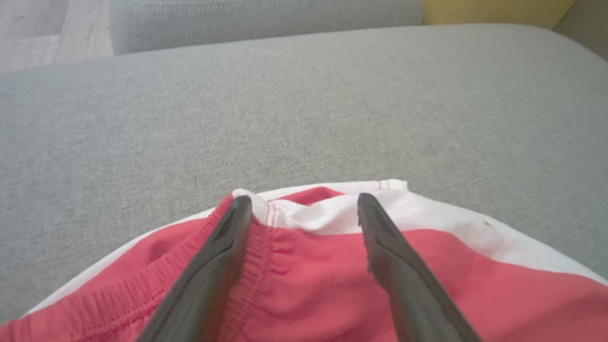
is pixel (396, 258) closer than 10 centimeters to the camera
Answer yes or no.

Yes.

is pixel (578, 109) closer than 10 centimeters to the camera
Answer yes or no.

No.

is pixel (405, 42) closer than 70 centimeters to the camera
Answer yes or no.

Yes.

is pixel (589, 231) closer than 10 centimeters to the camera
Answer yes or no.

No.

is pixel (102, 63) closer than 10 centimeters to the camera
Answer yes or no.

No.

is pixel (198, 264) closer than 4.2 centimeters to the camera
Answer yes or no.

No.

